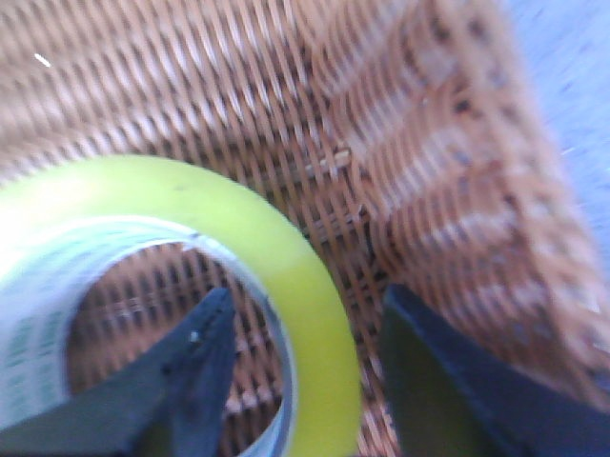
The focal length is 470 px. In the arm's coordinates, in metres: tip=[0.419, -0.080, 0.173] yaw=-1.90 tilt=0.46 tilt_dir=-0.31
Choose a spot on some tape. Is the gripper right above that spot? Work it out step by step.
Tape: at (74, 218)
Going straight down, the gripper lands at: (303, 342)
Offset right in the image ≈ -0.054 m
Offset up in the image ≈ 0.028 m
Image right, in the arm's axes = (cos(yaw), sin(yaw)) = (cos(-1.90), sin(-1.90)) = (-0.323, -0.946)
Image up, in the arm's axes = (-sin(yaw), cos(yaw)) = (0.946, -0.323)
Move = offset right × image right + offset up × image up = -0.054 × (-0.323, -0.946) + 0.028 × (0.946, -0.323) = (0.044, 0.042) m
Target = tip + move = (0.419, -0.080) + (0.044, 0.042) = (0.463, -0.038) m
Distance to move = √(0.044² + 0.042²) = 0.061 m
Lined up (within 0.02 m)? 0.061 ≥ 0.02, so no
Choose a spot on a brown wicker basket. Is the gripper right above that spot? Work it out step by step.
Brown wicker basket: at (379, 118)
Going straight down, the gripper lands at: (303, 342)
Offset right in the image ≈ 0.022 m
Offset up in the image ≈ 0.066 m
Image right, in the arm's axes = (cos(yaw), sin(yaw)) = (cos(-1.90), sin(-1.90)) = (-0.323, -0.946)
Image up, in the arm's axes = (-sin(yaw), cos(yaw)) = (0.946, -0.323)
Move = offset right × image right + offset up × image up = 0.022 × (-0.323, -0.946) + 0.066 × (0.946, -0.323) = (0.055, -0.042) m
Target = tip + move = (0.419, -0.080) + (0.055, -0.042) = (0.474, -0.122) m
Distance to move = √(0.055² + (-0.042)²) = 0.069 m
Lined up (within 0.02 m)? 0.069 ≥ 0.02, so no
